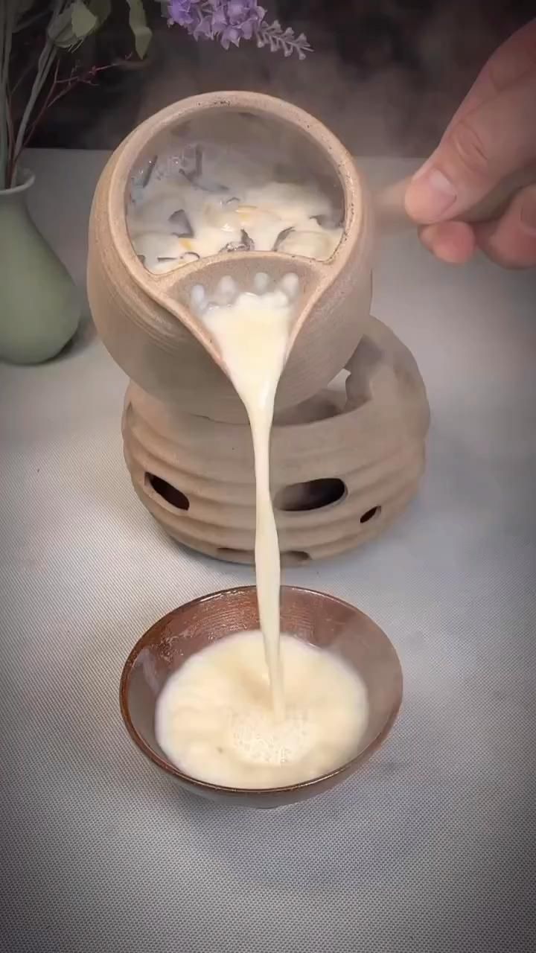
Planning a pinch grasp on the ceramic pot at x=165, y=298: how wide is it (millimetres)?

96

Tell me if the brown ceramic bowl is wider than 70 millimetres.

Yes.

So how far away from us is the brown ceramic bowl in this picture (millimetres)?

479

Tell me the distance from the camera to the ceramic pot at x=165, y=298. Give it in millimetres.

438

